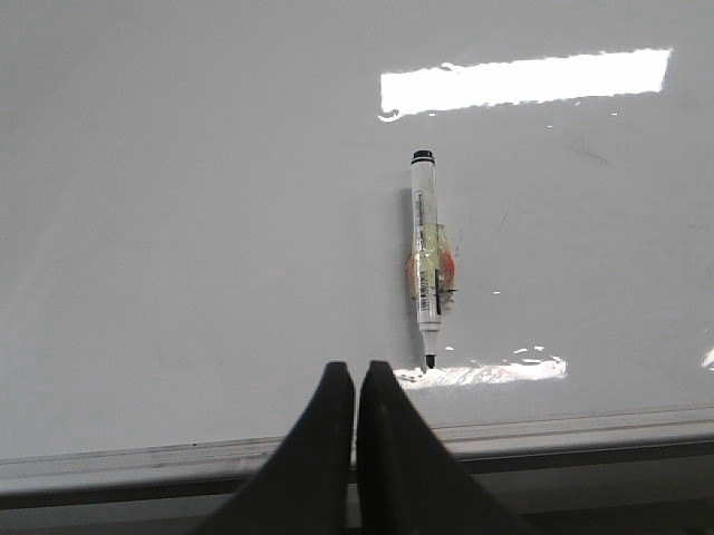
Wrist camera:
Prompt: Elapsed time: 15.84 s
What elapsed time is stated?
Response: 15.84 s

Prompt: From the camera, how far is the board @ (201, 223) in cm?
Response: 36.4 centimetres.

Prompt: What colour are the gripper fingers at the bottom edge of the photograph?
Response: Black

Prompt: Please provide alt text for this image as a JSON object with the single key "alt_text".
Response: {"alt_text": "A slim pen-like object and a small red and yellow item on a glossy pale surface, with dark gripper fingers at the bottom edge."}

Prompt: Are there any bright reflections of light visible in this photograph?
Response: Yes, there are bright, washed-out reflections on the pale surface.

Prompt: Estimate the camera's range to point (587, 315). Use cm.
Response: 34.8 centimetres.

